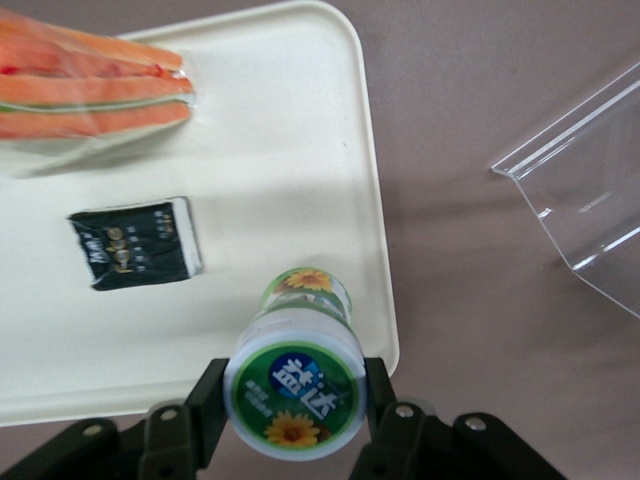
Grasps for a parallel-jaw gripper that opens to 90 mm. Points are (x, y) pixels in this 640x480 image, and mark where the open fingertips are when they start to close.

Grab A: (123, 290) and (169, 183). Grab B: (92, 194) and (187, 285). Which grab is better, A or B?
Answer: B

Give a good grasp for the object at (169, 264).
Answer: [[132, 187], [158, 289]]

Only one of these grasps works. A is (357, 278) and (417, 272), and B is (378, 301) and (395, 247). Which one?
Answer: A

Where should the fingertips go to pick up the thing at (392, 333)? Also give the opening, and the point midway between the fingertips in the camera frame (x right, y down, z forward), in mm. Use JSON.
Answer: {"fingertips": [[354, 281], [420, 278]], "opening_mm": 47, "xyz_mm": [45, 28, 275]}

